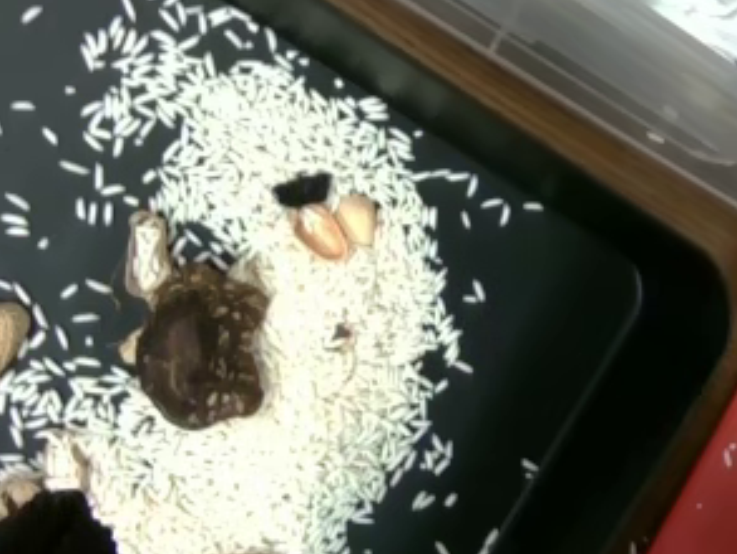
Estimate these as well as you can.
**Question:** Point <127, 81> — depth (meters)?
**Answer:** Its depth is about 0.230 m.

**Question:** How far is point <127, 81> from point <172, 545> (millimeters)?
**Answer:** The distance is about 132 mm.

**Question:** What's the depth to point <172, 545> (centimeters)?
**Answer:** 25.2 cm, roughly.

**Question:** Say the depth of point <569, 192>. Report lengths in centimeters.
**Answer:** The camera is 23.5 cm from point <569, 192>.

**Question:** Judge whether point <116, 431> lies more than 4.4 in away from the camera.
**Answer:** yes

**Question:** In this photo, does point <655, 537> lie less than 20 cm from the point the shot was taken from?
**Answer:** no

